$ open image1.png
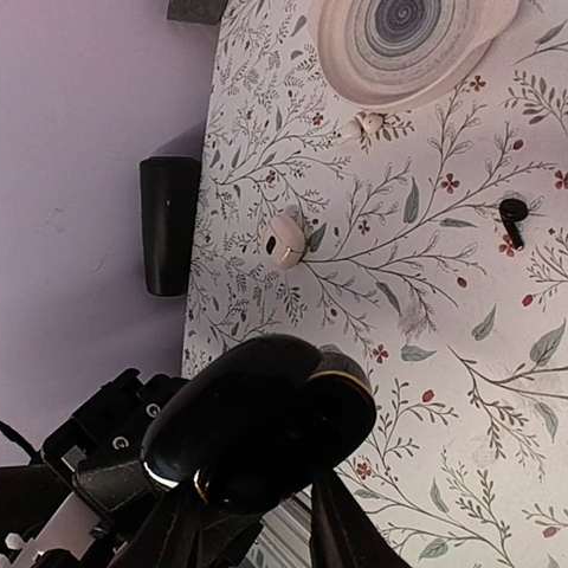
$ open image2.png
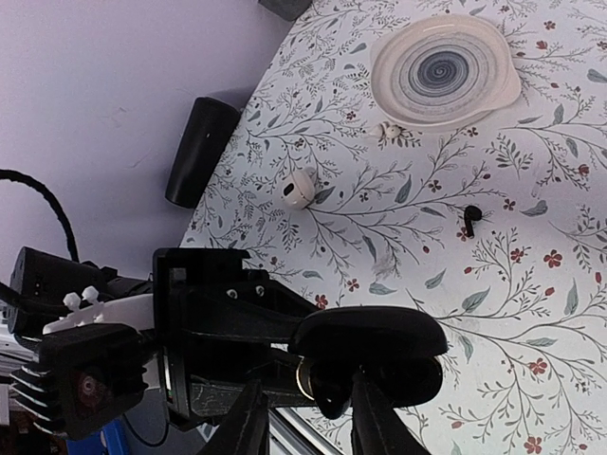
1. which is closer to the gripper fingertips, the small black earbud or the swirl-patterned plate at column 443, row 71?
the small black earbud
